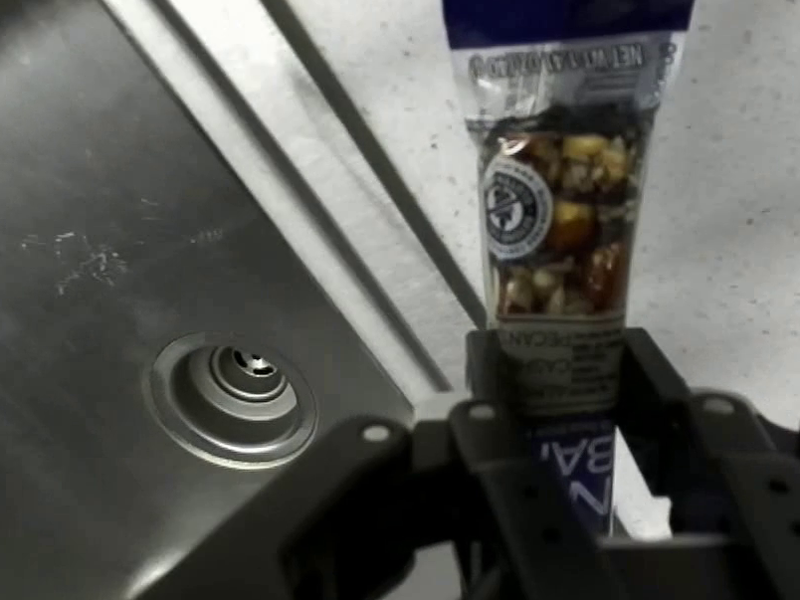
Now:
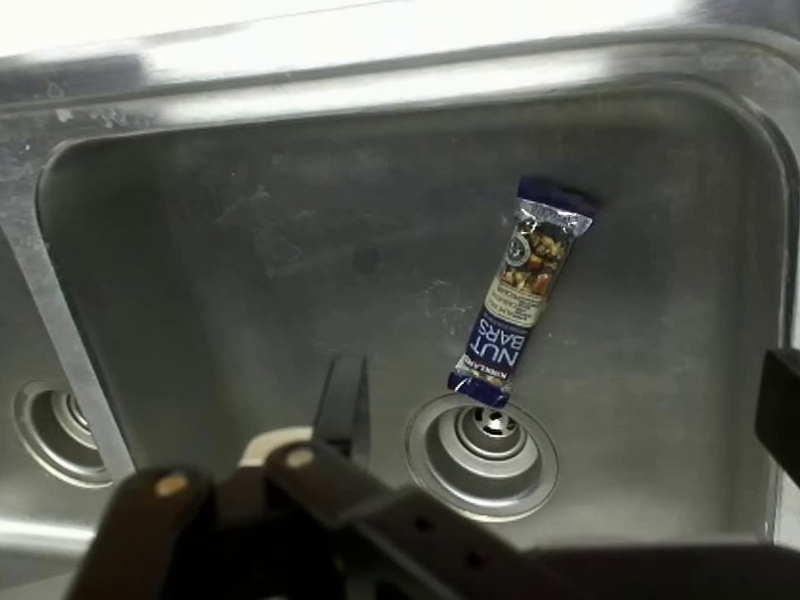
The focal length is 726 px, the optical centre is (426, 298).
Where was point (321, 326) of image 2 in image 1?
[0, 337]
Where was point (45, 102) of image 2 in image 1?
out of view
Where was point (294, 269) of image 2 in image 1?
out of view
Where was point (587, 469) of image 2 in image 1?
[326, 364]
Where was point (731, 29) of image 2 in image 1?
out of view
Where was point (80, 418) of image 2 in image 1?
out of view
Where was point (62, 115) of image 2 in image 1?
out of view
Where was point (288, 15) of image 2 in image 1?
out of view
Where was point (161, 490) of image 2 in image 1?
on the gripper
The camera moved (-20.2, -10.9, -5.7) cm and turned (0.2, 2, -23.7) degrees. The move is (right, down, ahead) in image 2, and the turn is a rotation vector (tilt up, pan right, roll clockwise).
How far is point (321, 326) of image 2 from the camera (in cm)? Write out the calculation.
Same point in image 1: (0, 337)
Lens distortion: small
Corrected for the turn = (0, 337) rotated by (-0.2, -2, 23.7) degrees = (-14, 157)
Shift in x = -14 - 321 = -335 px
Pixels from centre = -14 - 426 = -440 px
Depth = (focal length * move right - pixels from centre * move ahead) / shift = (726 * (-20.2) - (-440) * (-5.7)) / (-335) = (-14665.2 - 2508) / (-335) = -17173.2 / (-335) = 51.3 cm
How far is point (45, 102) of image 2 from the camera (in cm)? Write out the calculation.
Same point in image 1: out of view, so can't triangulate
Depth ~ 33.5 cm
